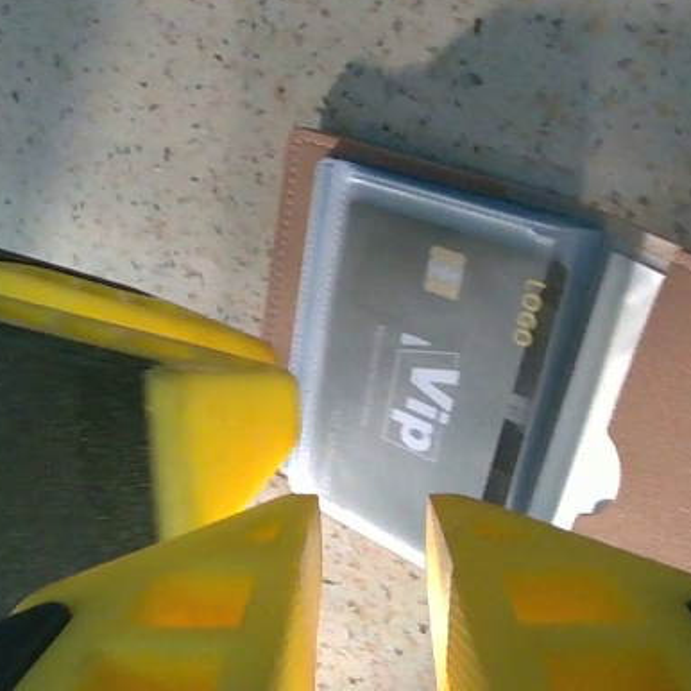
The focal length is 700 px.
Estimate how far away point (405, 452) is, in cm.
17.5
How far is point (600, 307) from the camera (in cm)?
15.7
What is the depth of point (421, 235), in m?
0.160
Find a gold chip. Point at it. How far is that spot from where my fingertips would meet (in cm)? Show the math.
Where the fingertips would meet: at (372, 529), depth ≈ 9.3 cm
Gold chip: at (444, 267), depth ≈ 15.9 cm
Forward = object depth − fingertip depth = 15.9 − 9.3 = 6.6 cm
Right of the fingertips ≈ 1.7 cm
Down from the fingertips ≈ -3.5 cm
Distance = √(forward² + right² + down²) = √(6.6² + 1.7² + (-3.5)²) = 7.7 cm
